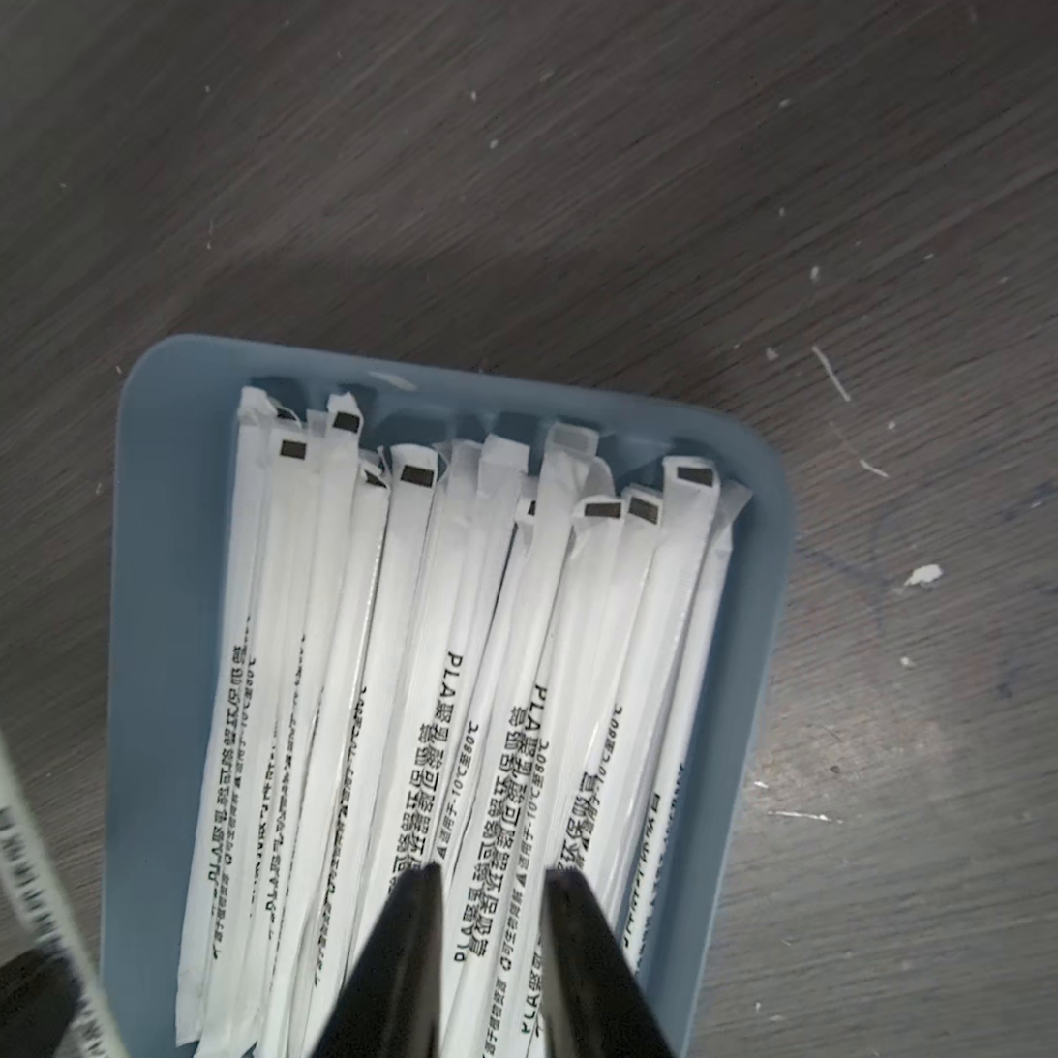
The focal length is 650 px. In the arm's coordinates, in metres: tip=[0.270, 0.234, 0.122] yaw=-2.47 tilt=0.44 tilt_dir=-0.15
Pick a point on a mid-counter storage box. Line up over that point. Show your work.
Mid-counter storage box: pixel (185, 384)
Going straight down, the gripper lands at: (622, 664)
Error right in the image ≈ -0.127 m
Error up in the image ≈ 0.074 m
Image right, in the arm's axes = (cos(yaw), sin(yaw)) = (cos(-2.47), sin(-2.47)) = (-0.783, -0.622)
Image up, in the arm's axes = (-sin(yaw), cos(yaw)) = (0.622, -0.783)
Move = error right × image right + error up × image up = -0.127 × (-0.783, -0.622) + 0.074 × (0.622, -0.783) = (0.145, 0.021) m
Target = tip + move = (0.270, 0.234) + (0.145, 0.021) = (0.415, 0.255) m
Distance to move = √(0.145² + 0.021²) = 0.147 m
Lined up to begin with (within 0.02 m)? 0.147 ≥ 0.02, so no
